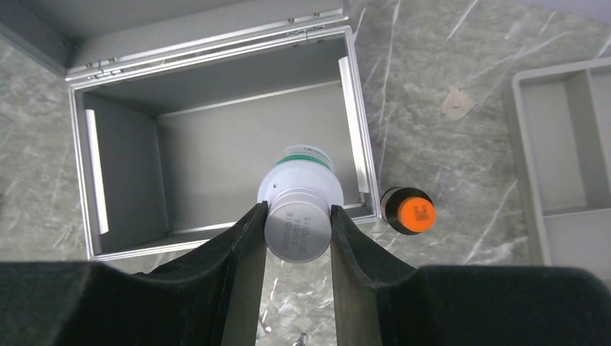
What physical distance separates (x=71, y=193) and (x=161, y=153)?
0.136 metres

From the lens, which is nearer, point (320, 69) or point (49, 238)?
point (320, 69)

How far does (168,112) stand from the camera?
38.7cm

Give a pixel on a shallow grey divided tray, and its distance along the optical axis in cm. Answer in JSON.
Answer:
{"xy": [569, 144], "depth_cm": 33.7}

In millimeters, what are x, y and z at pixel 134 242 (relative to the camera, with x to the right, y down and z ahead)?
(-186, 74, 326)

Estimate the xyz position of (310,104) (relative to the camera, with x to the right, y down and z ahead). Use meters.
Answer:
(0.000, -0.080, 0.372)

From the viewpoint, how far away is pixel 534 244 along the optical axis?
324 mm

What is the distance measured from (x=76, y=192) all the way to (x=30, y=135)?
0.104 metres

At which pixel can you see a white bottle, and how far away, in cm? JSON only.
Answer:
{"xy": [301, 180], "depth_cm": 14.8}

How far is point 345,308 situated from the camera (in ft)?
0.280

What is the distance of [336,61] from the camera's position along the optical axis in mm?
308

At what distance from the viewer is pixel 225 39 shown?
26.1cm

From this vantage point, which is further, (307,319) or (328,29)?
(307,319)

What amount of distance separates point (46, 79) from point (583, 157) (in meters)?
0.658

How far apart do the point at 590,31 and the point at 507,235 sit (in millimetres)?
241

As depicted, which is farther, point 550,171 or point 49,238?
point 49,238

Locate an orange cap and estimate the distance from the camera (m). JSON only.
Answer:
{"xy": [408, 210], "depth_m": 0.260}

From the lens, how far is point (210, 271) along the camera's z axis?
0.219ft

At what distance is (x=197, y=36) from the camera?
26.6 cm

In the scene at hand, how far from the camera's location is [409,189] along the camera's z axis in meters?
0.294
